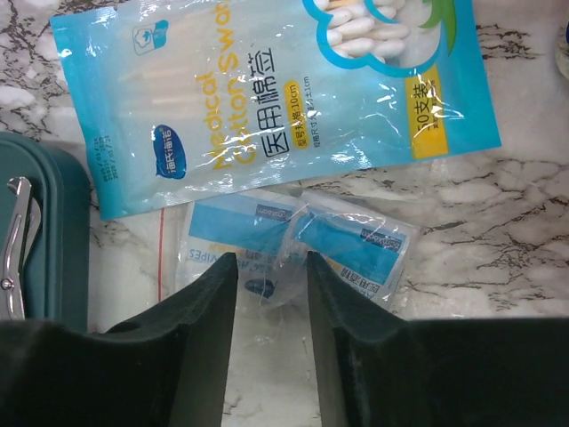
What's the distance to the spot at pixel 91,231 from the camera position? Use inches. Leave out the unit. 6.8
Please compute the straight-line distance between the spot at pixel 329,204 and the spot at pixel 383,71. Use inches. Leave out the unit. 2.3
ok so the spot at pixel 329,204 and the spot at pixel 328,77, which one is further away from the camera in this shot spot at pixel 329,204
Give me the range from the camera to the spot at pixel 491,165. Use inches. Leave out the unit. 5.8
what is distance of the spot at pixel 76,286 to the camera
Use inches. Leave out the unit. 6.5
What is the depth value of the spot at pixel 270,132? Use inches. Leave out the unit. 5.6
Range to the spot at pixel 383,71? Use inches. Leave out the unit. 5.3
